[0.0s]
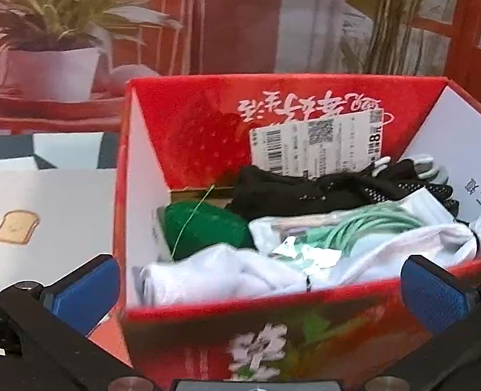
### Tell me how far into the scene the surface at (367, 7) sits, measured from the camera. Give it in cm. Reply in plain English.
Roughly 57.7 cm from the viewpoint.

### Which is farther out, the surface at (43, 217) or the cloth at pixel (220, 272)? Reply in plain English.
The surface at (43, 217) is the farther one.

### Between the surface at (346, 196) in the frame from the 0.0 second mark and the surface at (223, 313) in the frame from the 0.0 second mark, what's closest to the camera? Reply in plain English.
Pretty sure it's the surface at (223, 313) in the frame from the 0.0 second mark.

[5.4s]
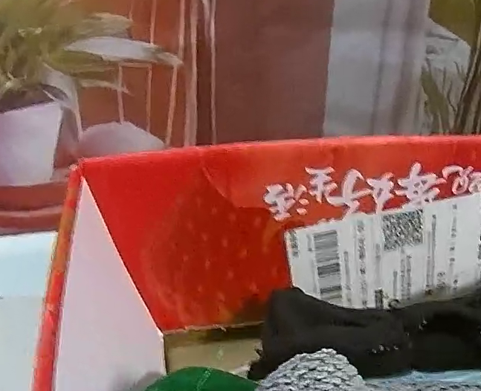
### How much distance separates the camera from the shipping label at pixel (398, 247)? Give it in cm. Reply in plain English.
It's roughly 30.5 cm from the lens.

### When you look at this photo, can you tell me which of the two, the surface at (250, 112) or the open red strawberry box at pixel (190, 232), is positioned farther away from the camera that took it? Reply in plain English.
It's the surface at (250, 112).

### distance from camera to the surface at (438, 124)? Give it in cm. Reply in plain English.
Roughly 56.1 cm from the viewpoint.

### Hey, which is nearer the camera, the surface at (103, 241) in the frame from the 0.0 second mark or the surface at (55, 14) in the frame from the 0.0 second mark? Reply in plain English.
That would be the surface at (103, 241) in the frame from the 0.0 second mark.

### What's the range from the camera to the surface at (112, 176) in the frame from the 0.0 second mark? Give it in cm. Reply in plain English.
Depth: 44.8 cm.

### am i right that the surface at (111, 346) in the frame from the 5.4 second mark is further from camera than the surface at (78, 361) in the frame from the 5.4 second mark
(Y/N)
Y.

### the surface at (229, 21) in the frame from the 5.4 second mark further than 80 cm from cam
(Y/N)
N.

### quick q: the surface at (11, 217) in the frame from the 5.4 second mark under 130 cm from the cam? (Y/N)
Y.

